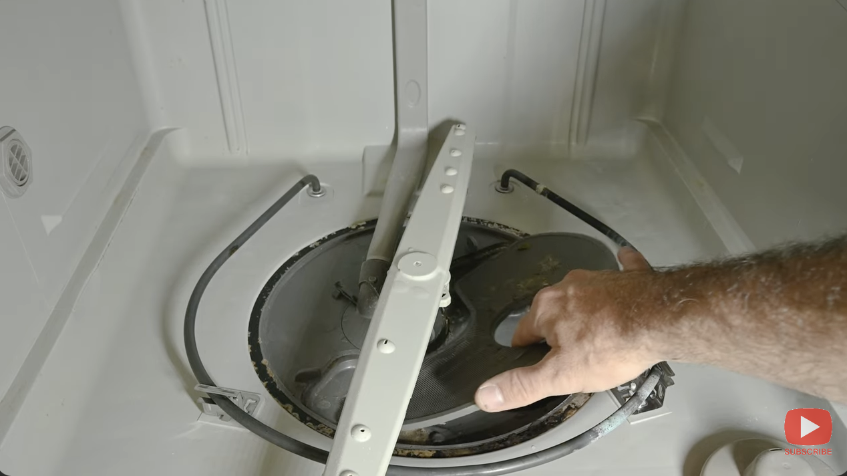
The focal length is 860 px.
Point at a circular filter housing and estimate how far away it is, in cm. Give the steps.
Pixel: (454, 355)
Edges: (250, 345), (614, 267)
Span in pixels = sqrt((614 - 250)^2 + (345 - 267)^2) = 372 px
Physical span ≈ 30.9 cm
Distance from the camera = focal length * physical span / span in pixels = 860 * 30.9 / 372 = 71.4 cm
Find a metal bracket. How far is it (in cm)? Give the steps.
Pixel: (230, 394)
Edges: (198, 399), (261, 402)
Span in pixels = sqrt((261 - 198)^2 + (402 - 399)^2) = 63 px
Physical span ≈ 4.7 cm
Distance from the camera = focal length * physical span / span in pixels = 860 * 4.7 / 63 = 64.2 cm
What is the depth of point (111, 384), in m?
0.661
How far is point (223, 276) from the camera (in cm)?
75.9
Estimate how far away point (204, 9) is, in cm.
83.1
